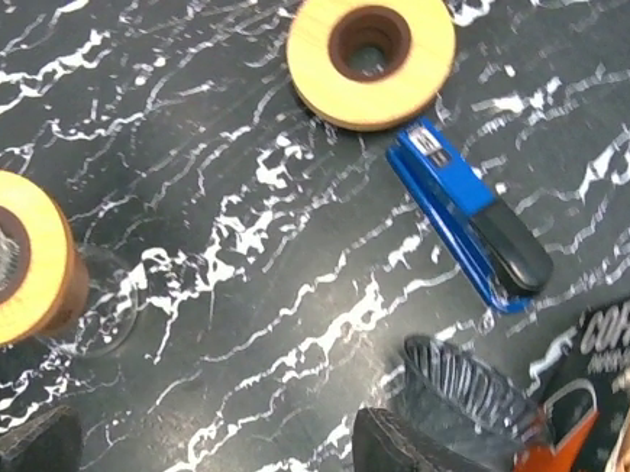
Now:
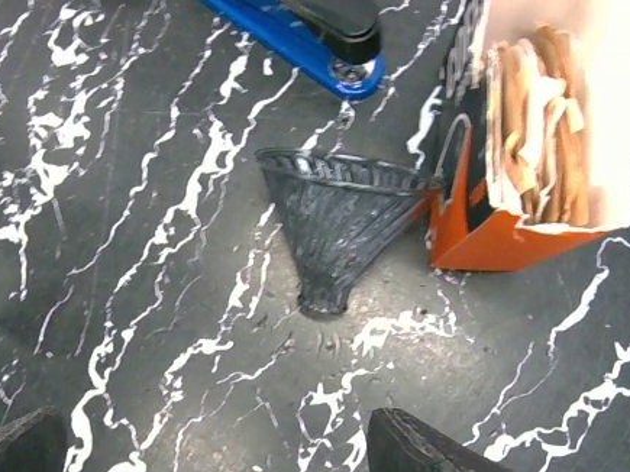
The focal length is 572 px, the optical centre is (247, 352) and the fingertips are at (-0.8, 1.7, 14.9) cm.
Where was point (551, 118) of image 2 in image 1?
out of view
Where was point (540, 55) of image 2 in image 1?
out of view
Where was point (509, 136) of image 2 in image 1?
[628, 449]
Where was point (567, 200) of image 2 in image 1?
out of view
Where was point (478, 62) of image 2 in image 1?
out of view
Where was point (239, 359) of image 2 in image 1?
out of view
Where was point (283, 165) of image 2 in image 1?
[420, 366]
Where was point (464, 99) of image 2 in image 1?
[597, 376]
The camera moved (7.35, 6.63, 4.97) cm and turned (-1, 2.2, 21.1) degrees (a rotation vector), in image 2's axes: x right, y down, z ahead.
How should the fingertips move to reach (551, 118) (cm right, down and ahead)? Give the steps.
Match in image 1: out of view, so can't triangulate
Depth ≈ 24.8 cm
Right of the camera ≈ 13.4 cm
Down from the camera ≈ -10.3 cm
Offset = (right, down, depth) - fingertips = (13.4, -10.3, 24.8) - (-0.8, 1.7, 14.9) = (14.2, -12.0, 9.9) cm
Between the fingers? no
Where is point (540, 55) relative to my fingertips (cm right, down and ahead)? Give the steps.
Match in image 1: out of view, so can't triangulate
Depth ≈ 26.9 cm
Right of the camera ≈ 14.0 cm
Down from the camera ≈ -14.2 cm
Offset = (right, down, depth) - fingertips = (14.0, -14.2, 26.9) - (-0.8, 1.7, 14.9) = (14.8, -15.9, 12.0) cm
Between the fingers? no
